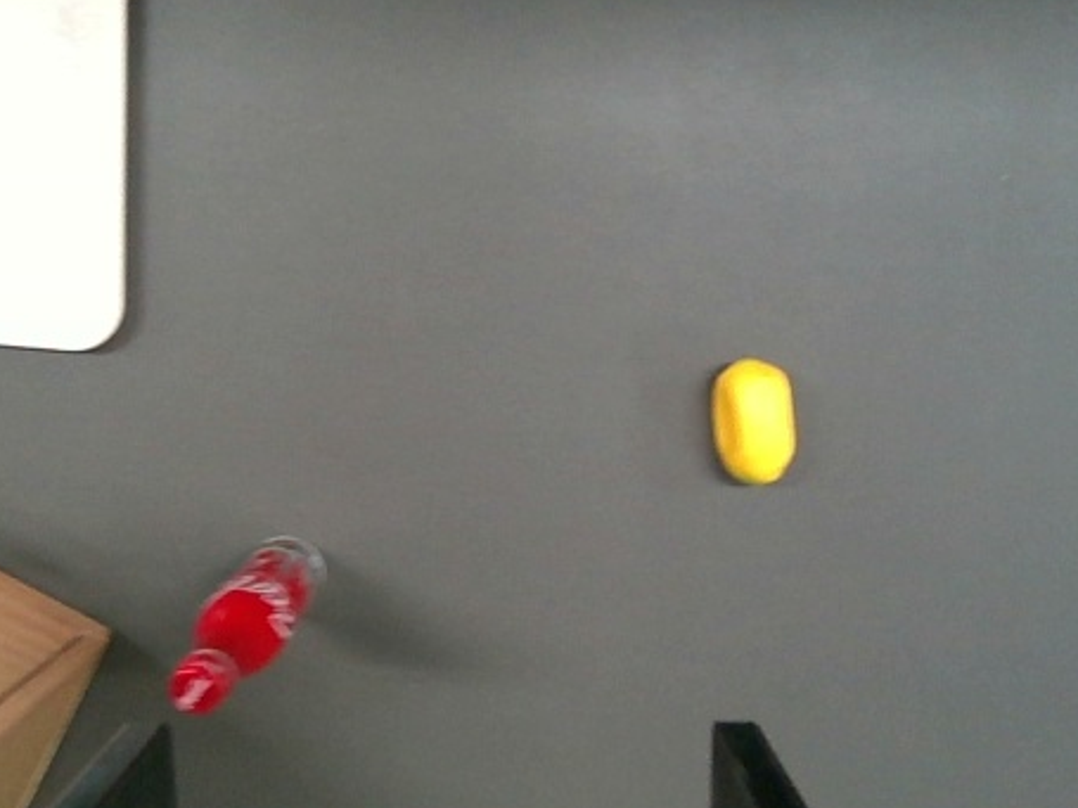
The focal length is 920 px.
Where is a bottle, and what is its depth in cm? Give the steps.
Pixel: (254, 610)
Edge pixels: (212, 595), (274, 657)
Size in pixels = √((274 − 212)² + (657 − 595)²) = 88 px
Actual size ≈ 5.3 cm
Distance from the camera = focal length × actual size / size in pixels = 920 × 5.3 / 88 = 55.4 cm
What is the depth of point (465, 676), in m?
0.660
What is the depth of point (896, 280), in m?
0.602
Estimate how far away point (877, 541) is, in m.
0.634
